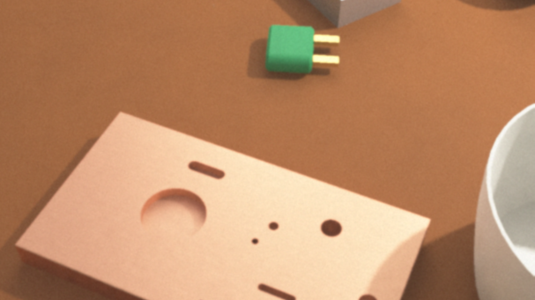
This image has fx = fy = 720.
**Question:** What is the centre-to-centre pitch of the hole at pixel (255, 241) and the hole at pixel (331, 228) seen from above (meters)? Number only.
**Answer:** 0.044

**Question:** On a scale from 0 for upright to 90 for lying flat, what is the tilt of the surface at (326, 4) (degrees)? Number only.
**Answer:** 0

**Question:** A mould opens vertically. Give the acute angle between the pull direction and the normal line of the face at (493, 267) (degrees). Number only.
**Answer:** 82

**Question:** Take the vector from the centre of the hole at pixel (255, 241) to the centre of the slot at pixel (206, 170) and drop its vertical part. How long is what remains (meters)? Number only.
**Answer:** 0.059

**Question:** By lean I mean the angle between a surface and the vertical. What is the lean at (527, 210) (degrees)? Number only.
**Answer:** 90

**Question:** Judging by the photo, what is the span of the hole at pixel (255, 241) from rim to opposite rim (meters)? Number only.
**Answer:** 0.004

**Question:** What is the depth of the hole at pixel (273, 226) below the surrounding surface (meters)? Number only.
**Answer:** 0.005

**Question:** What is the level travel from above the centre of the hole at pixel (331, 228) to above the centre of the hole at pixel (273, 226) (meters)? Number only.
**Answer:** 0.033

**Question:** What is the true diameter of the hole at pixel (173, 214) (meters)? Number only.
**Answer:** 0.038

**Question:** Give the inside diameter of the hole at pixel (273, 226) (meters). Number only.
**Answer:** 0.006

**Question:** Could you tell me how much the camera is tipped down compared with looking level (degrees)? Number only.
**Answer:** 49

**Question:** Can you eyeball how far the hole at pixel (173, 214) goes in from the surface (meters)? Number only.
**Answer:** 0.007

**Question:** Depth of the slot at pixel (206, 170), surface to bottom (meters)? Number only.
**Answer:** 0.006

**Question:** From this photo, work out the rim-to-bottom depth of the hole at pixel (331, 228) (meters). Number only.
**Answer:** 0.012

